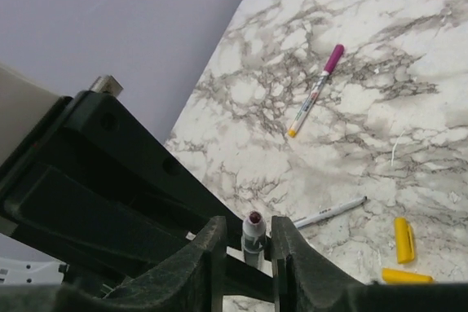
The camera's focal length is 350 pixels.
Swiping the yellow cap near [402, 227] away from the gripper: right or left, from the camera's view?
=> right
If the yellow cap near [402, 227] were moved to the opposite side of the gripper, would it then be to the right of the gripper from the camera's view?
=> no
